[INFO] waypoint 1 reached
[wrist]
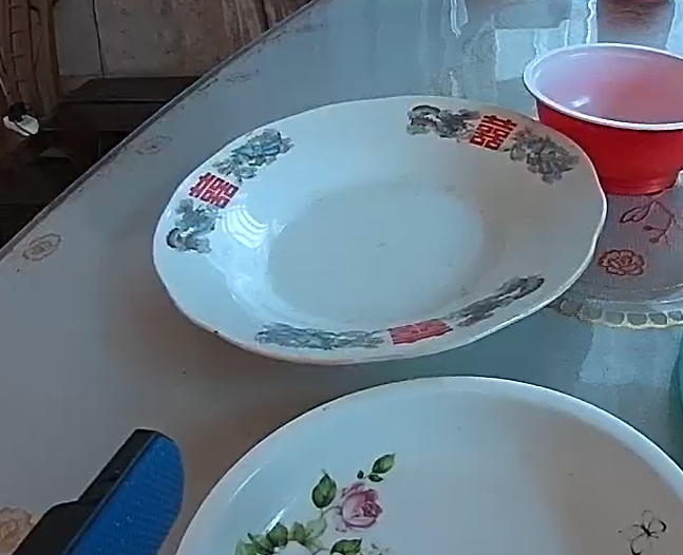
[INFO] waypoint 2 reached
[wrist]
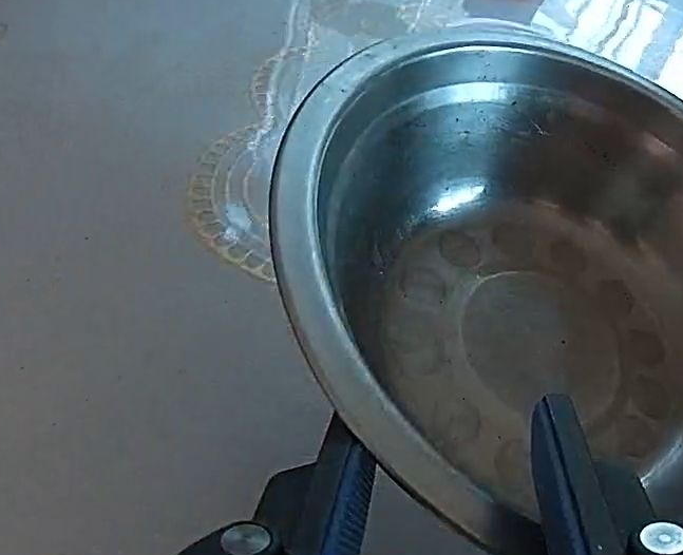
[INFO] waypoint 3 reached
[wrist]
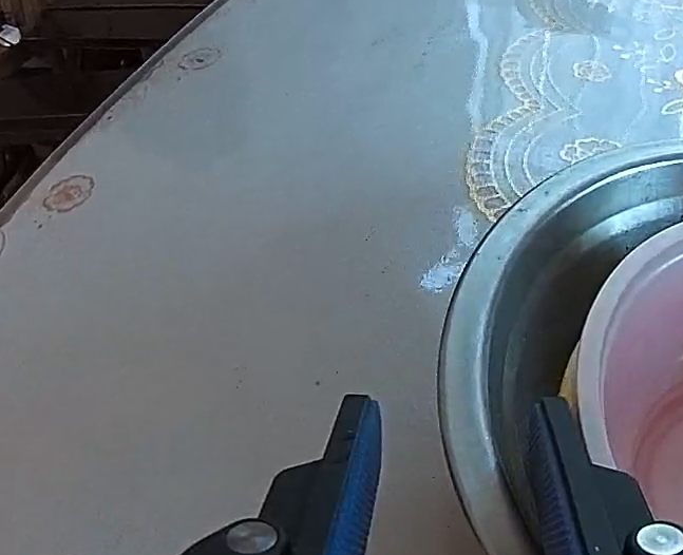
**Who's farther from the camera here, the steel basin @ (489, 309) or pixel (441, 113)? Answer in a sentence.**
The more distant is pixel (441, 113).

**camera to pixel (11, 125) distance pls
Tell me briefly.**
108.0 cm or so.

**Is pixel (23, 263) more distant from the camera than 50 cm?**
nope

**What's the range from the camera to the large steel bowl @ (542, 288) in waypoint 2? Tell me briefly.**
About 19.4 cm.

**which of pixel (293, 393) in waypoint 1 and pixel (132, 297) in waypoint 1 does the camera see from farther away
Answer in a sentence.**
I'd go with pixel (132, 297) in waypoint 1.

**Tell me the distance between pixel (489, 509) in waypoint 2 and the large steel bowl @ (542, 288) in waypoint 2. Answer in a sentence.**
The distance is about 10.3 cm.

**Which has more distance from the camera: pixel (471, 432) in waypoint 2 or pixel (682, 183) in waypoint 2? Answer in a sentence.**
I'd go with pixel (682, 183) in waypoint 2.

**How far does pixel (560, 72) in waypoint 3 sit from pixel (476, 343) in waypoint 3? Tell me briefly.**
Close to 22.2 cm.

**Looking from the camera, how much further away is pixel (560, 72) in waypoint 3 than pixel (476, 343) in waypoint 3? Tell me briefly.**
Estimated 16.9 cm.

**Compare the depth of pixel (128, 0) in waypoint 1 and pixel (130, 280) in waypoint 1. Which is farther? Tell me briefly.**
Farther: pixel (128, 0) in waypoint 1

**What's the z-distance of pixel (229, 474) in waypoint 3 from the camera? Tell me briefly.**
Maybe 18.3 cm.

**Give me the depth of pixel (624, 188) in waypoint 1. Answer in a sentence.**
It's about 31.1 cm away.

